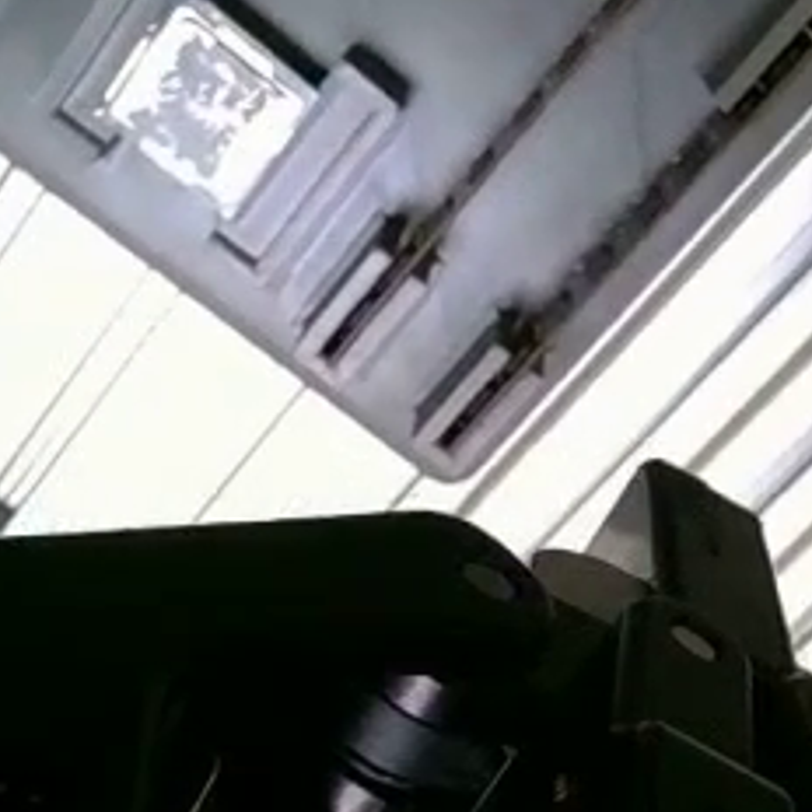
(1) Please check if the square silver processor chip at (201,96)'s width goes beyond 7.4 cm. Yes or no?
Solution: No.
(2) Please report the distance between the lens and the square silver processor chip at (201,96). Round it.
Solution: Somewhere near 0.31 m.
